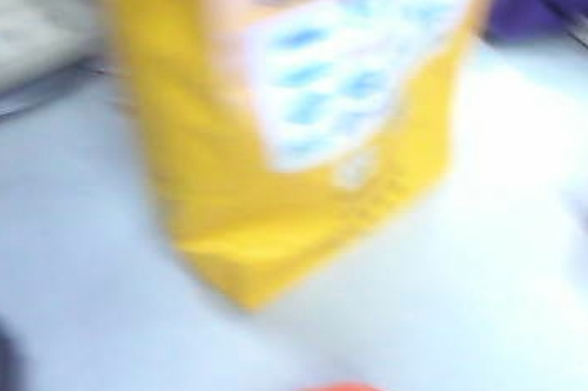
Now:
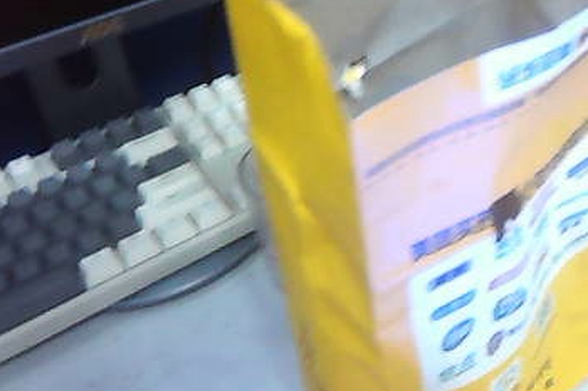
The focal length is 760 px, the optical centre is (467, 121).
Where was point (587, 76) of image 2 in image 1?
out of view
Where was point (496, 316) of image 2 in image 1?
[349, 95]
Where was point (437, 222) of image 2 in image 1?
out of view
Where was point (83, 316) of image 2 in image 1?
out of view
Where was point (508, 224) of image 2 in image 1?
out of view
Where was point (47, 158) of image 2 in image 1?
out of view
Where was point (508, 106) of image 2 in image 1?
out of view
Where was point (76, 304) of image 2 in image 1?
out of view
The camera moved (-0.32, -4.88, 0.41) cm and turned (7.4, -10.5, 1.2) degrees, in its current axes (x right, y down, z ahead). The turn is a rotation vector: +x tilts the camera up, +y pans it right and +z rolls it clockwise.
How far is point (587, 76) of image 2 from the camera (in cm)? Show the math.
Match in image 1: out of view, so can't triangulate
Depth by eye ≈ 26.8 cm
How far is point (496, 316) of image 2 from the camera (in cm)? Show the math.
Match in image 1: (349, 95)
Lens distortion: small
Without the rotation = (349, 95) rotated by (-7.4, 10.5, -1.2) degrees = (490, 194)
Disparity in y = 194 - 316 = -122 px
Pixels from centre = 194 - 121 = 73 px
Depth = (focal length × move down - pixels from centre × move ahead) / disparity = (760 × (-4.88) - 73 × 0.41) / (-122) = (-3708.8 - 29.93) / (-122) = -3738.73 / (-122) = 30.6 cm
